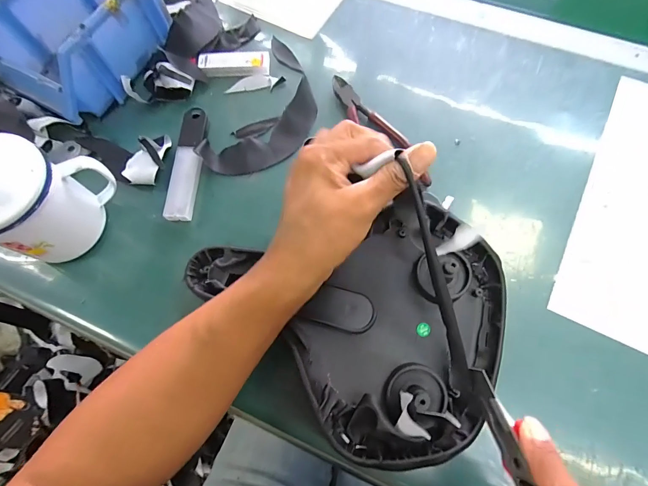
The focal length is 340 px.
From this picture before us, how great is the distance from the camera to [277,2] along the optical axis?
44.3 centimetres

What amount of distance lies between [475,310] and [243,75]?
1.175 feet

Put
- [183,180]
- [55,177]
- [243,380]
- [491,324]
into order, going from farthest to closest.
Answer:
[183,180] → [55,177] → [491,324] → [243,380]

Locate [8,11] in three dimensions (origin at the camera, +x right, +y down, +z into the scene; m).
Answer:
(-0.331, -0.243, 0.369)

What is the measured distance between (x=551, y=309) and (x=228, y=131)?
1.211 ft

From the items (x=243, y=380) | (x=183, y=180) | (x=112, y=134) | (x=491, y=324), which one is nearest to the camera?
(x=243, y=380)

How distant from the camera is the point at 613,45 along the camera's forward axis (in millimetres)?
405

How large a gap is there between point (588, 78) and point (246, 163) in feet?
1.281

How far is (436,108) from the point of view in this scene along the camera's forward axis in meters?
0.375

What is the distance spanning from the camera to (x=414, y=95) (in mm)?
381

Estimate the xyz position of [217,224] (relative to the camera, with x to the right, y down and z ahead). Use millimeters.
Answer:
(-108, -18, 343)

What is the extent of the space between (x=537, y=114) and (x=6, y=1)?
57.4 cm

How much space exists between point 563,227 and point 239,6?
0.458 metres

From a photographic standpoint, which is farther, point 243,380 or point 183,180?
point 183,180

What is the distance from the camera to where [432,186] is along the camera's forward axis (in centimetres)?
33.8

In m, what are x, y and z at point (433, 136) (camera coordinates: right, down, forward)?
(0.117, -0.113, 0.361)

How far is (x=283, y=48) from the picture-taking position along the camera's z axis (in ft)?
1.369

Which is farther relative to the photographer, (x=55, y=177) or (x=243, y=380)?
(x=55, y=177)

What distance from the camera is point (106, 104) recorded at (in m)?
0.395

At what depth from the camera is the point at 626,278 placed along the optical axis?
0.997 feet

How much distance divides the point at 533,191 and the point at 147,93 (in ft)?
1.429

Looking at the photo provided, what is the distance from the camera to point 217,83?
403mm

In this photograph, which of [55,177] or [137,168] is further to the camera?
[137,168]
